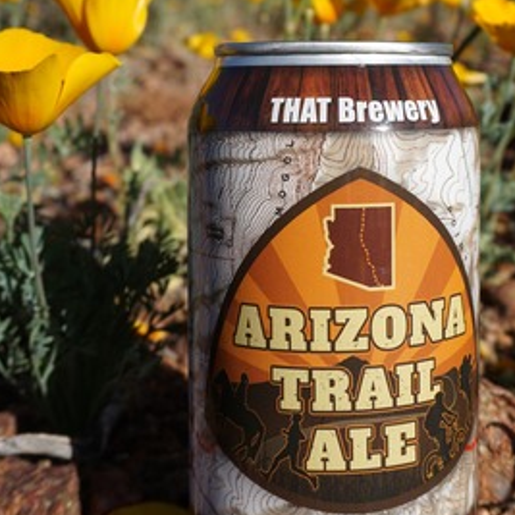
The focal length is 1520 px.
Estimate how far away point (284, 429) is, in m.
0.33
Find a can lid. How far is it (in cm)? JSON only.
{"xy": [332, 53], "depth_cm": 33.3}
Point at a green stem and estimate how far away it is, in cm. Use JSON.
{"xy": [33, 234], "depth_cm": 35.7}
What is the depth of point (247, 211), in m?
0.33
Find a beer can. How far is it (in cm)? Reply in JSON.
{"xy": [334, 326], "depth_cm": 33.0}
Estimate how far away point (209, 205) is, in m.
0.34
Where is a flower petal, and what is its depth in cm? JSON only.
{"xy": [26, 49], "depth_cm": 34.8}
